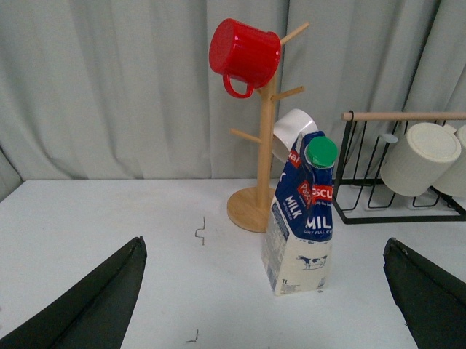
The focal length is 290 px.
If both were moved onto an empty tray, which would take up less of its surface, the cup or the green cap at column 321, row 149?
the green cap
Is it false that the green cap at column 321, row 149 is bigger than the cup in real life?
yes
For a viewer looking at a mirror reflection of this photo, which item sits on the right-hand side, the green cap at column 321, row 149 or the cup?
the cup
Looking from the camera, on which side of the cup would you find the green cap at column 321, row 149, right or left?
right
